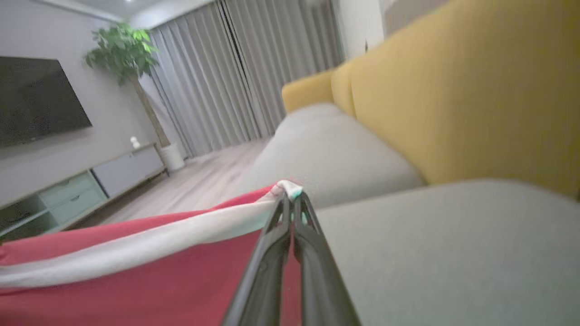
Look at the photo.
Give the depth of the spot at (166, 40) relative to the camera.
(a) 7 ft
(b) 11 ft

(b)

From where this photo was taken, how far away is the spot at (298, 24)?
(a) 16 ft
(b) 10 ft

(b)

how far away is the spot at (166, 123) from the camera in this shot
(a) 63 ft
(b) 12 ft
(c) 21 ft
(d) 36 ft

(b)

